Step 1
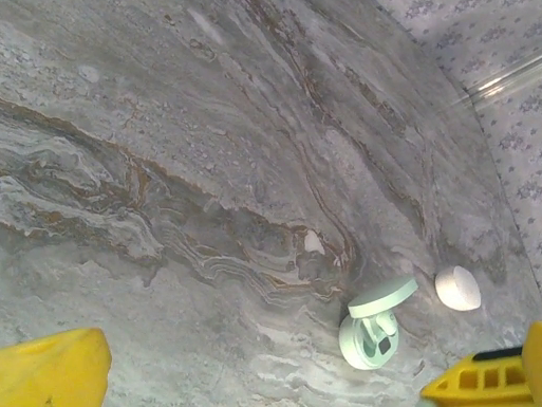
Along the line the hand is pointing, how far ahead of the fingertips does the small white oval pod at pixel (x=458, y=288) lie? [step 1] 26 centimetres.
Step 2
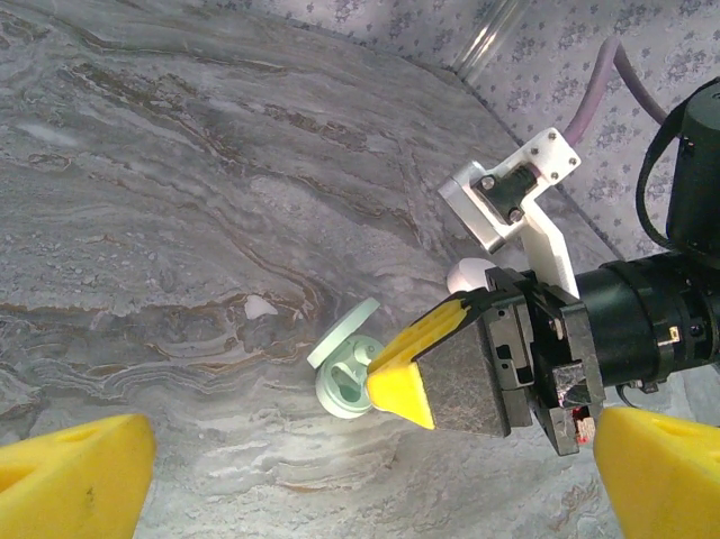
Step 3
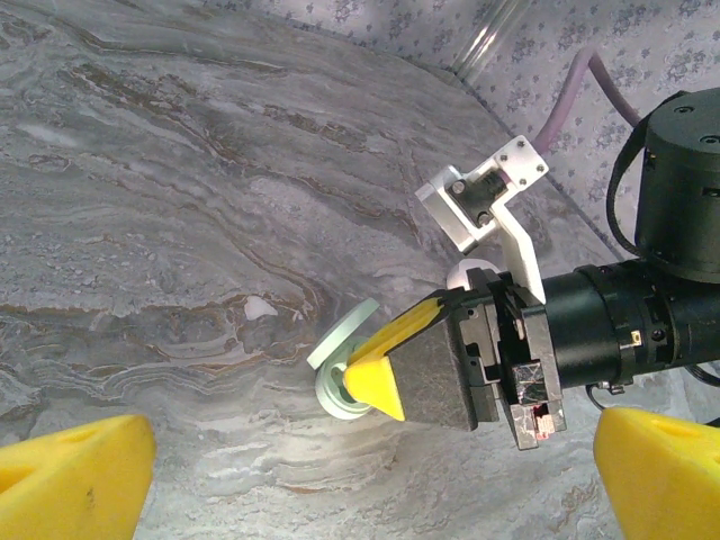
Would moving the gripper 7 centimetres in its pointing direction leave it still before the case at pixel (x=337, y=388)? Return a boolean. True
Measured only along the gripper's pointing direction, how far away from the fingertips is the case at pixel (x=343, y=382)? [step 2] 14 centimetres.
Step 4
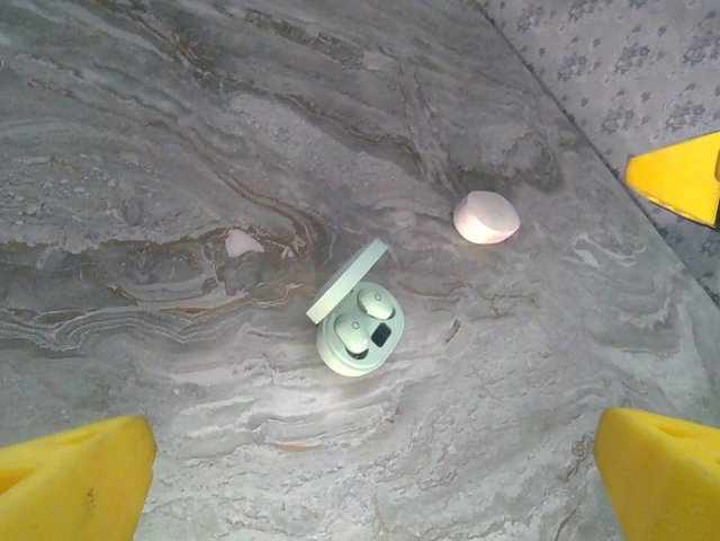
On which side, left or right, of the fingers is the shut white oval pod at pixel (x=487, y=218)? Right.
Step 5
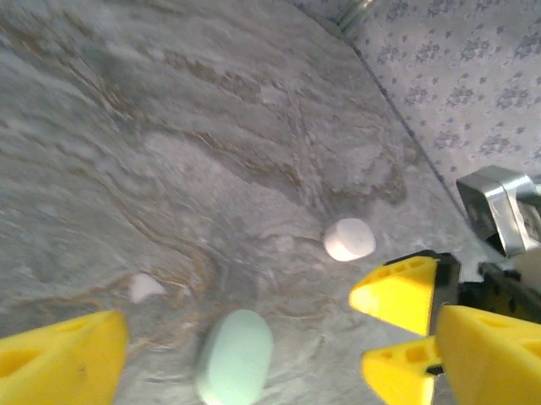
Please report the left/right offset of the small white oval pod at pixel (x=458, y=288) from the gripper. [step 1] Right: 15 centimetres.
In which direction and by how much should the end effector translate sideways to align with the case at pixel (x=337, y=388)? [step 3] Left: 2 centimetres.
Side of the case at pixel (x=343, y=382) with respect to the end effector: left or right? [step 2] Left.
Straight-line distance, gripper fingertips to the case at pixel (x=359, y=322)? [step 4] 14 centimetres.
